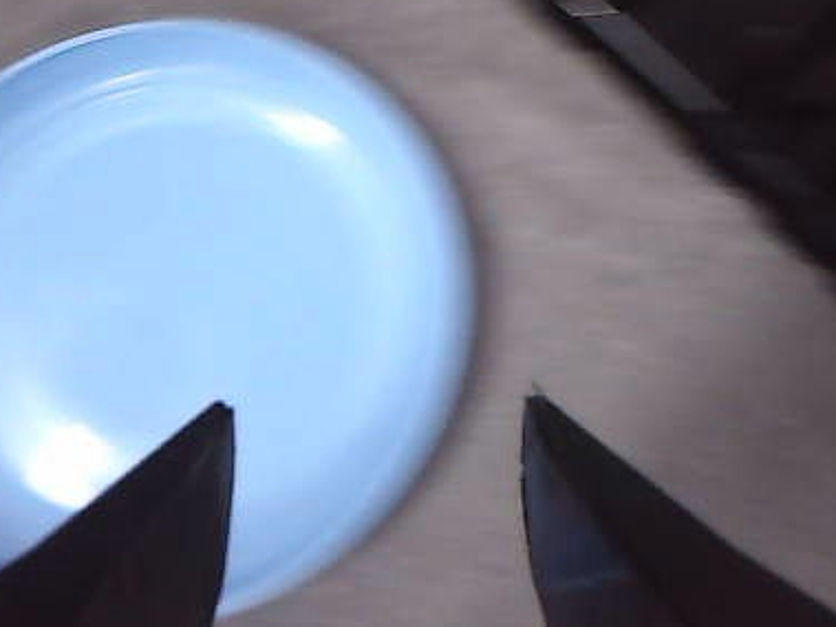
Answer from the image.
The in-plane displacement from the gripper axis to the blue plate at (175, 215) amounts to 0.07 m to the left and 0.06 m down.
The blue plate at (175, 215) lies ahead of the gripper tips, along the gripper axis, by 0.22 m.
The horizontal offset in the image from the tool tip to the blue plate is 0.07 m to the left.
